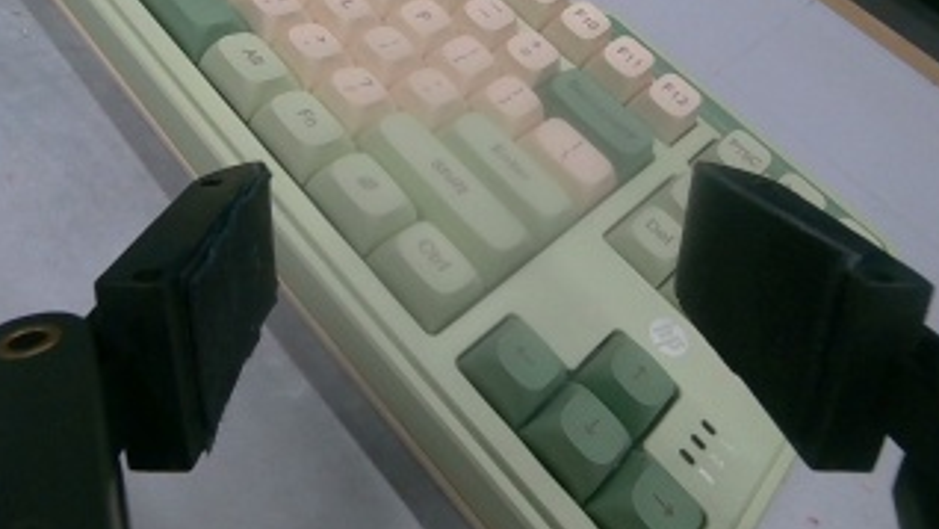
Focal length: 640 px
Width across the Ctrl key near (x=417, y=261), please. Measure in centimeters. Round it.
My estimate is 2 cm.
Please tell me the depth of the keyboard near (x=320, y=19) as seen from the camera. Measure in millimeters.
Its depth is about 187 mm.
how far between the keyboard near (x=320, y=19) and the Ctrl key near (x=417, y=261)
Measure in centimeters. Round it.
They're about 8 cm apart.
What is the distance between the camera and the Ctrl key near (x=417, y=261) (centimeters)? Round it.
The depth is 14 cm.
